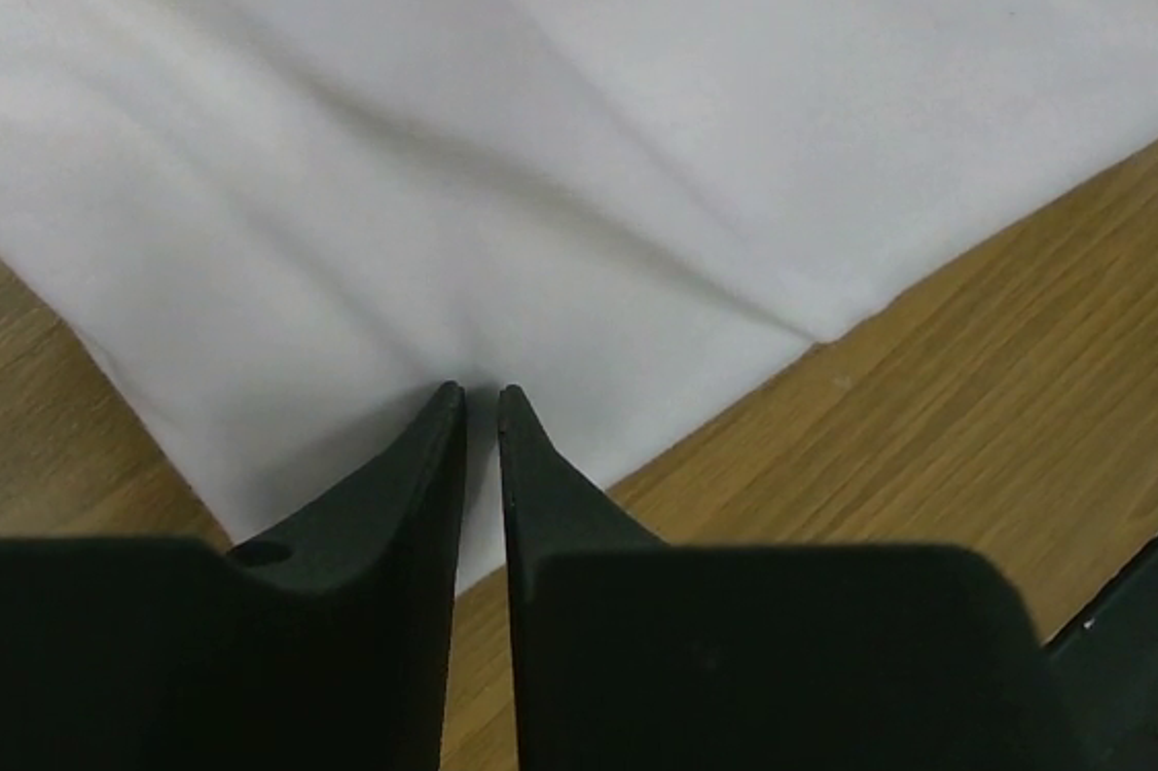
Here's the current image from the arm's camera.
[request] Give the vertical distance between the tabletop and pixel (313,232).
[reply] 0.0 cm
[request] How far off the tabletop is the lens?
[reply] 13.8 cm
